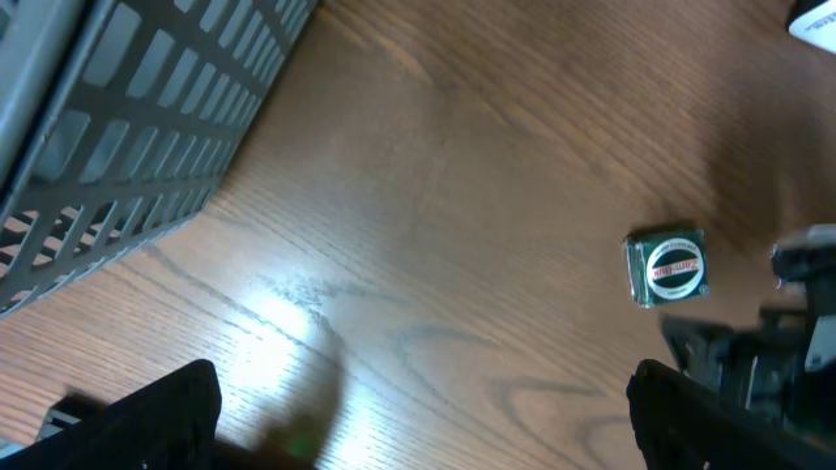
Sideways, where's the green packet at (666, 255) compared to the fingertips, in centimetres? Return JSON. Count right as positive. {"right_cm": 22.1}
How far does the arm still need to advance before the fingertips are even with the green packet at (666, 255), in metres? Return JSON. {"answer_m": 0.263}
